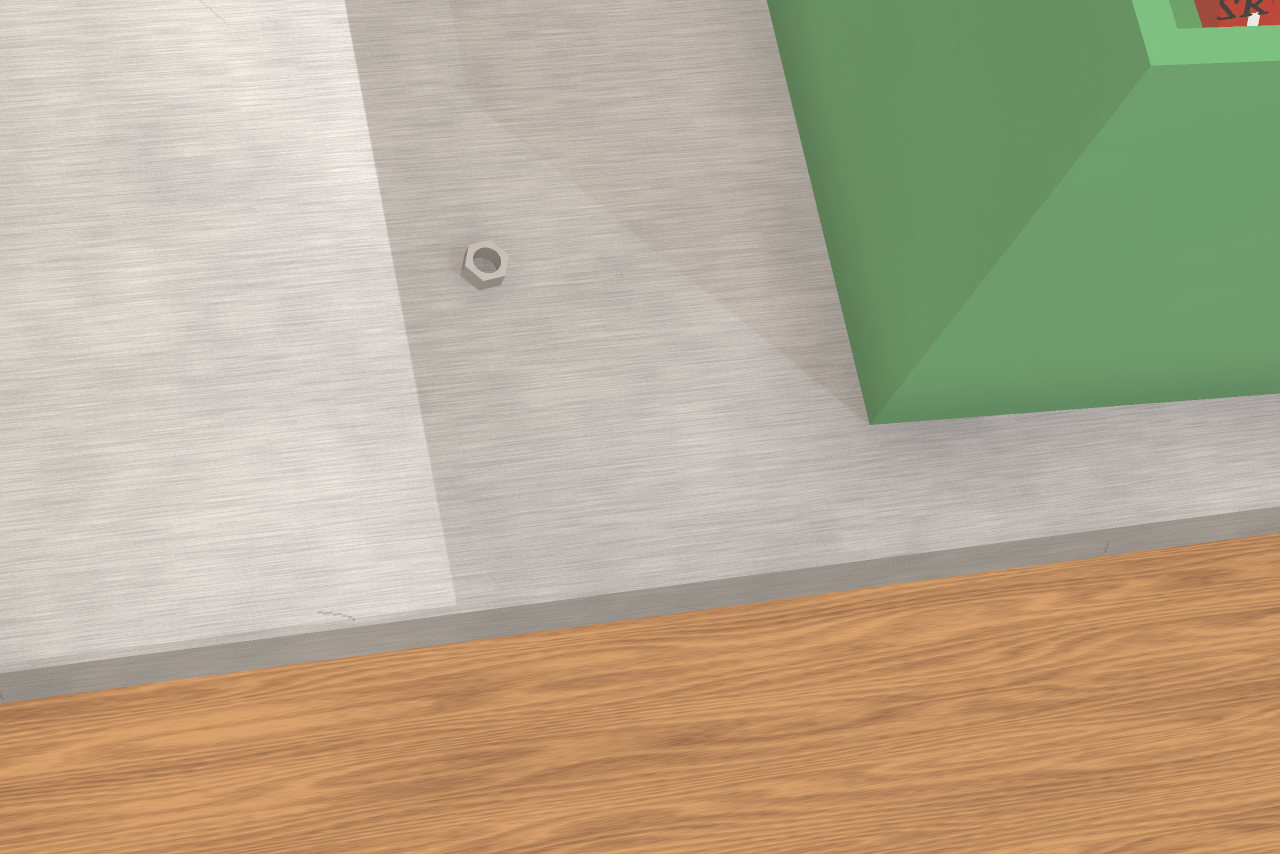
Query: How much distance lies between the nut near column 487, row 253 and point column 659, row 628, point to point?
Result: 70.1 centimeters
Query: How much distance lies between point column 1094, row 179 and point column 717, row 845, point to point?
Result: 81.4 centimeters
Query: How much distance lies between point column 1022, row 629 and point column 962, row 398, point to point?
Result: 74.5 centimeters
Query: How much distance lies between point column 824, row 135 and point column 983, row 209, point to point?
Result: 12.0 centimeters
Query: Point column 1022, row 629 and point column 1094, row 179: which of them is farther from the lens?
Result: Point column 1022, row 629
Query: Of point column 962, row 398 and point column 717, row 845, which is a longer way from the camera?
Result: Point column 717, row 845
